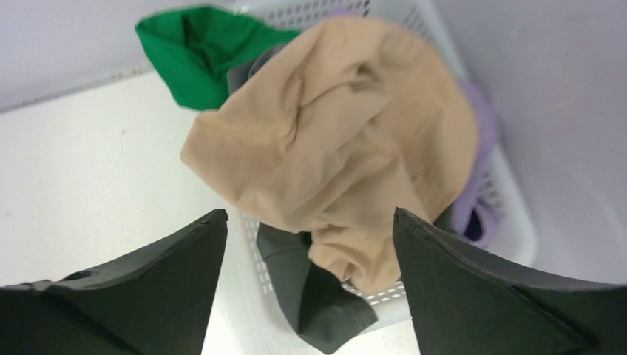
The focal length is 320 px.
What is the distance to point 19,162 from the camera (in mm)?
421

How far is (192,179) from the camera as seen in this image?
0.41m

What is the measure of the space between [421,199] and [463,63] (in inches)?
6.38

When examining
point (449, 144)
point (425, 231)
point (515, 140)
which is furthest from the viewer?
point (515, 140)

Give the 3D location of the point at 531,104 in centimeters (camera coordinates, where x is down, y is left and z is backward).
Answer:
(-6.3, -18.8, -27.0)

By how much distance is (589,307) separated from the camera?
0.05 m

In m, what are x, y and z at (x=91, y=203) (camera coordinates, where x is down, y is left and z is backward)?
(0.031, 0.283, -0.406)

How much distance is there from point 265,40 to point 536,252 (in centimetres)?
34.9

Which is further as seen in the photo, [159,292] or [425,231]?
[425,231]

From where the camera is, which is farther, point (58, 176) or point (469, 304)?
point (58, 176)

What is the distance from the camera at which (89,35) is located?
1.258ft

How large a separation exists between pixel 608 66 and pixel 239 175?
0.826ft

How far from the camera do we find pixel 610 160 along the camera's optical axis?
0.22 metres

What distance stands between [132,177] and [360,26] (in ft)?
1.11

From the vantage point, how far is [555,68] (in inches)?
9.43

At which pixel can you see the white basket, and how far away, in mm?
(511, 200), 297 mm

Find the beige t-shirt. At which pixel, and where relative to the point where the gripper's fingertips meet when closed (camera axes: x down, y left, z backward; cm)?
(333,141), offset (-4.3, -1.6, -7.3)

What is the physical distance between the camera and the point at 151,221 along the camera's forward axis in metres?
0.40

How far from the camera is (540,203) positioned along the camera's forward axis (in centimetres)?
29.5
